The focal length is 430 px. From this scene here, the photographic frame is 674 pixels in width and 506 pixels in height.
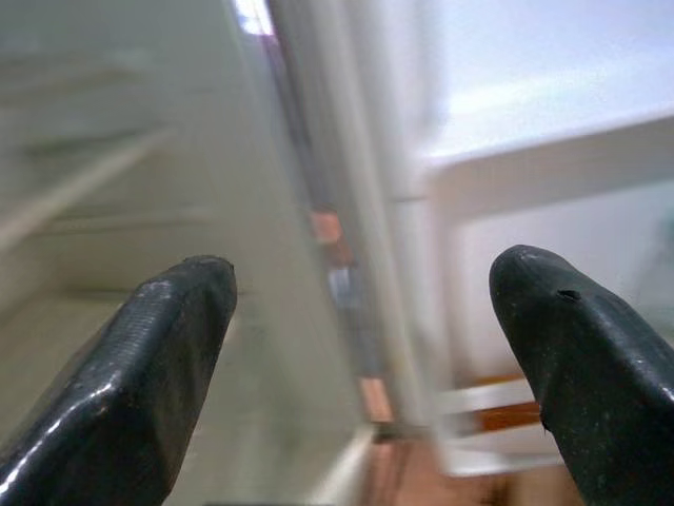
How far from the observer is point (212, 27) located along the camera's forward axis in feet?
0.956

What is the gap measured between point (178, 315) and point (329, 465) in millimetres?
483

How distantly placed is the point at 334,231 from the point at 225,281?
278 mm

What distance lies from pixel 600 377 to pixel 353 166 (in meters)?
0.279

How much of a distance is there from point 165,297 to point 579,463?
7.5 cm

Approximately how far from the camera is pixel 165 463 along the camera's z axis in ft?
0.222

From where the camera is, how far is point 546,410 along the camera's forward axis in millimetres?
81

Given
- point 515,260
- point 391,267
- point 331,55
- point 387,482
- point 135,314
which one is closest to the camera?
point 135,314

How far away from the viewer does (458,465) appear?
1.375 feet

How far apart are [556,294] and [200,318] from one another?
0.208 feet

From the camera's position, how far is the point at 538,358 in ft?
0.268

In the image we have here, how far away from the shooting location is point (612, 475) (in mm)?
66

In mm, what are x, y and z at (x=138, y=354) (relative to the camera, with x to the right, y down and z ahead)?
(-29, 15, 61)

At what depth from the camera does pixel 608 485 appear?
0.068 metres

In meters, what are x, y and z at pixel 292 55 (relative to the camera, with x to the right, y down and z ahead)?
(-0.033, -0.131, 0.286)

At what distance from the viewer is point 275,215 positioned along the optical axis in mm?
372

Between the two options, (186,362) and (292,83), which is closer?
(186,362)

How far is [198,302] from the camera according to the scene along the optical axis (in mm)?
77

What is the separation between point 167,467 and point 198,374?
0.015 m

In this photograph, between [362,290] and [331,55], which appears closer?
[331,55]

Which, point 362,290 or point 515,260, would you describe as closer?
point 515,260

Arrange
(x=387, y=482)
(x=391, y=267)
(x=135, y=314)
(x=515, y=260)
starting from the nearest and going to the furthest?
1. (x=135, y=314)
2. (x=515, y=260)
3. (x=391, y=267)
4. (x=387, y=482)

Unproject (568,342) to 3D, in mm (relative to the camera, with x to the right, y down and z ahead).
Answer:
(38, 15, 72)
